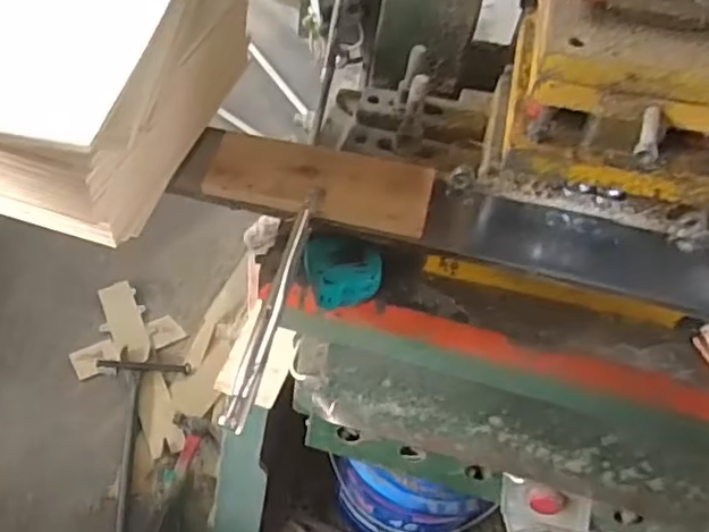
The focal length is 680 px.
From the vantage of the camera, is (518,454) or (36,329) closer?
(518,454)

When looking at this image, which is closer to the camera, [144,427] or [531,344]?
[531,344]

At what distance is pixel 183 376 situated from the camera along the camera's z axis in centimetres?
150.3

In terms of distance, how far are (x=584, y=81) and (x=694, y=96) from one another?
0.228 feet

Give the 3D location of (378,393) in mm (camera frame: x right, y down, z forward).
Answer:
(20, 131, 709)

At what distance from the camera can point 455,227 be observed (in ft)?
2.470

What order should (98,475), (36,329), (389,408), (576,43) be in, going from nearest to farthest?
(576,43), (389,408), (98,475), (36,329)

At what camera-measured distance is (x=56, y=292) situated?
5.248 feet

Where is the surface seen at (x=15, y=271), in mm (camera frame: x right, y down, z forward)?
(-855, 11, 1600)

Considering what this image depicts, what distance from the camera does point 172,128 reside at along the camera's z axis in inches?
24.35

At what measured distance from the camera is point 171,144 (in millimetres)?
623

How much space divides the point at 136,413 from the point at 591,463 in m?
1.032

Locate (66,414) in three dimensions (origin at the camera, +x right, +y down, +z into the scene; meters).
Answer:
(-0.646, 0.333, 1.422)

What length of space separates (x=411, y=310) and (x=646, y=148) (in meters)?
0.231

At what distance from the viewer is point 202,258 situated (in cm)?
180.6

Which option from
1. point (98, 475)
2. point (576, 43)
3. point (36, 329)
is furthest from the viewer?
point (36, 329)

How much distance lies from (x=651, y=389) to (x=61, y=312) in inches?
52.81

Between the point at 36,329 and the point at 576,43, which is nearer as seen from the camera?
the point at 576,43

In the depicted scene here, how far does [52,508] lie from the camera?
1.256 meters

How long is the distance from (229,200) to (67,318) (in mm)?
1126

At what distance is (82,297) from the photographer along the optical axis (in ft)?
5.281

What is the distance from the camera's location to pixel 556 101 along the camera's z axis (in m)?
0.544

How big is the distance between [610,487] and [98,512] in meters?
0.988
